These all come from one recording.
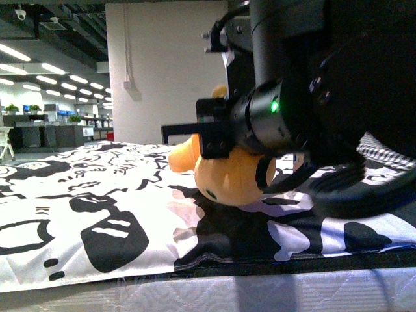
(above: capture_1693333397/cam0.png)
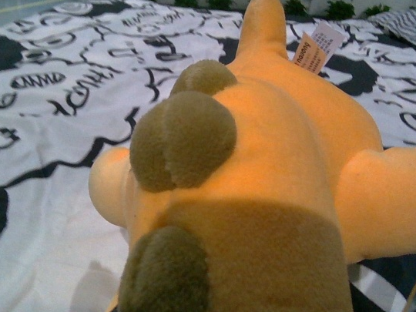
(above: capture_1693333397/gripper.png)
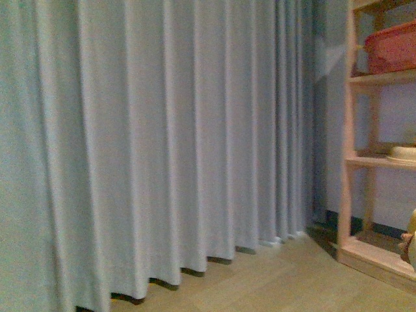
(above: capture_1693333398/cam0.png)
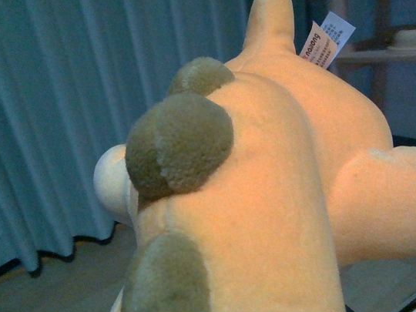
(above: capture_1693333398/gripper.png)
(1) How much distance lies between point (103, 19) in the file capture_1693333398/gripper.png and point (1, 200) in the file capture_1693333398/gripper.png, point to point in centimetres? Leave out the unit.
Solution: 61
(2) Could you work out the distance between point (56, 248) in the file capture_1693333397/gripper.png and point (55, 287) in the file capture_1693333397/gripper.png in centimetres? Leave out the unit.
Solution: 3
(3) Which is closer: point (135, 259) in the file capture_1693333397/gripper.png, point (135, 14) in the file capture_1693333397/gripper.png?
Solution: point (135, 259) in the file capture_1693333397/gripper.png
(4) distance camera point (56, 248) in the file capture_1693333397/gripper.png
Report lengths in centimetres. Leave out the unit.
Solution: 22
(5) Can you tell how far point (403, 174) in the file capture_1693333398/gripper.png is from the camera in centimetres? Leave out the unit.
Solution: 11
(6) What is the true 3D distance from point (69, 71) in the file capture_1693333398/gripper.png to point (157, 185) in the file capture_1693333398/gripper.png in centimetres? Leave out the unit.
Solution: 95
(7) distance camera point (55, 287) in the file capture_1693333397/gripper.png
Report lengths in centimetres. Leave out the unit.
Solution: 19
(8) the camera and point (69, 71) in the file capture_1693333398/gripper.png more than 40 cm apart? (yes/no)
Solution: Yes
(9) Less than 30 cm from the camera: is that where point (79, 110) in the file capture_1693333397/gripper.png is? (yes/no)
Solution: No
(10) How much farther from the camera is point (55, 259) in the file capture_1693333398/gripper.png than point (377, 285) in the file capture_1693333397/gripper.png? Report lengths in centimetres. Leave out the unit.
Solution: 86
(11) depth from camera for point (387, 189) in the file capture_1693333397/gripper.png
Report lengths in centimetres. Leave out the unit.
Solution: 11
